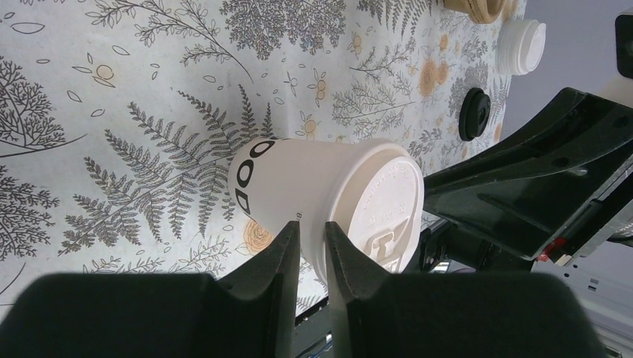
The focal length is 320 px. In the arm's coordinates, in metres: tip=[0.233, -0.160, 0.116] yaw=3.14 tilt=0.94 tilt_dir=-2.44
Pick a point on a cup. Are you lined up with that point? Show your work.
Cup: at (310, 182)
Spot straight below the gripper: (202, 174)
Offset right in the picture ~ 0.017 m
Offset up in the picture ~ 0.011 m, after correcting for the viewing angle (in raw pixels, the point is below the landing spot)
Picture right, in the arm's axes = (cos(yaw), sin(yaw)) = (cos(3.14), sin(3.14)) = (-1.000, 0.002)
Picture up, in the arm's axes = (-sin(yaw), cos(yaw)) = (-0.002, -1.000)
Move = offset right * picture right + offset up * picture up = 0.017 * (-1.000, 0.002) + 0.011 * (-0.002, -1.000) = (-0.017, -0.011) m
Goal = tip + move = (0.233, -0.160) + (-0.017, -0.011) = (0.216, -0.171) m
Distance to move = sqrt((-0.017)**2 + (-0.011)**2) = 0.02025 m
Lined up (within 0.02 m)? 0.02025 >= 0.02, so no
